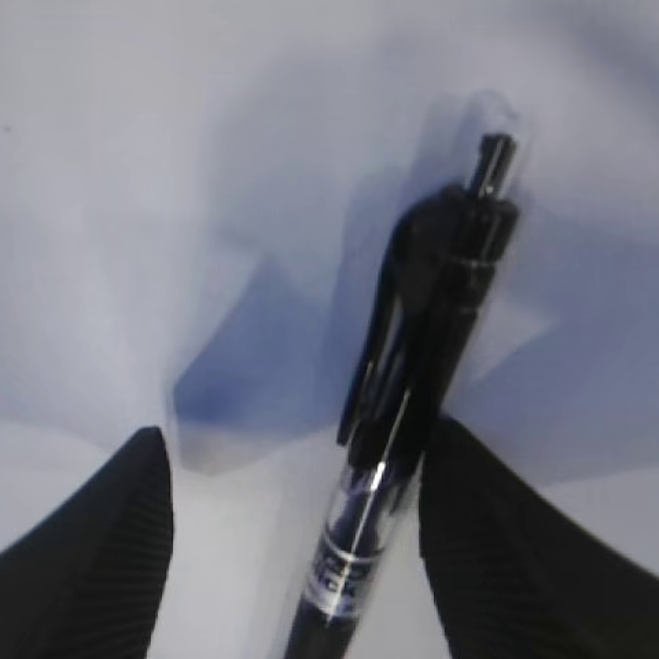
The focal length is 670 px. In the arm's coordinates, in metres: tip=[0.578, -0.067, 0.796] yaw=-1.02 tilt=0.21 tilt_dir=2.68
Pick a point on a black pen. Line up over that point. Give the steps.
Black pen: pixel (448, 243)
Where the gripper would land: (292, 441)
Offset right in the picture: about 0.022 m
Offset up in the picture: about 0.043 m
Picture right, in the arm's axes = (cos(yaw), sin(yaw)) = (cos(-1.02), sin(-1.02)) = (0.523, -0.852)
Picture up, in the arm's axes = (-sin(yaw), cos(yaw)) = (0.852, 0.523)
Move = offset right * picture right + offset up * picture up = 0.022 * (0.523, -0.852) + 0.043 * (0.852, 0.523) = (0.048, 0.004) m
Goal = tip + move = (0.578, -0.067) + (0.048, 0.004) = (0.626, -0.063) m
Distance to move = sqrt(0.048^2 + 0.004^2) = 0.048 m
Lined up to begin with (within 0.02 m)? 0.048 >= 0.02, so no
